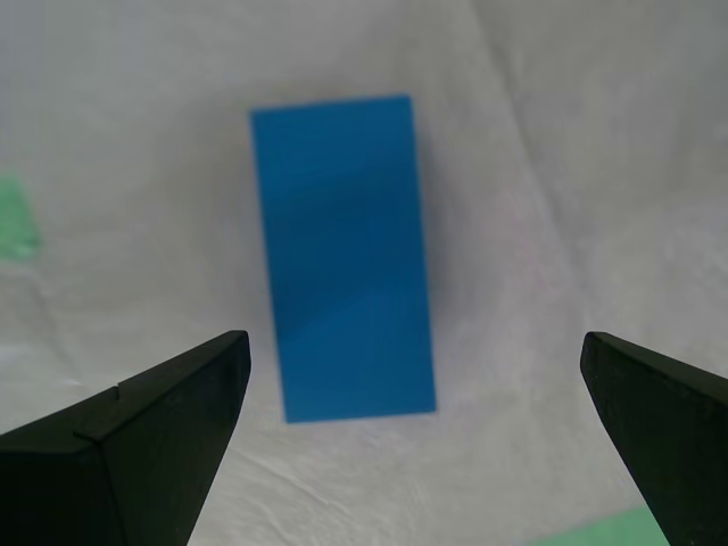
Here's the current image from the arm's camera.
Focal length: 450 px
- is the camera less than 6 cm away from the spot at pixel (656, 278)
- no
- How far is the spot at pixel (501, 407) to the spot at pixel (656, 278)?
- 6.5 cm
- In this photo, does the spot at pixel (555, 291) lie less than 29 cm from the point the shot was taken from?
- yes
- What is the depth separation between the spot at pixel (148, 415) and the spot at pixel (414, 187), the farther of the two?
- 3.9 cm
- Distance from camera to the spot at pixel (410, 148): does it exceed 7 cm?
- yes
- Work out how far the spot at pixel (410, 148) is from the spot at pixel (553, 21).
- 7.5 cm
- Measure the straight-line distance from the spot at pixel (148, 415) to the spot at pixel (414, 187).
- 7.2 cm
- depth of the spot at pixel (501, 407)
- 14.7 cm
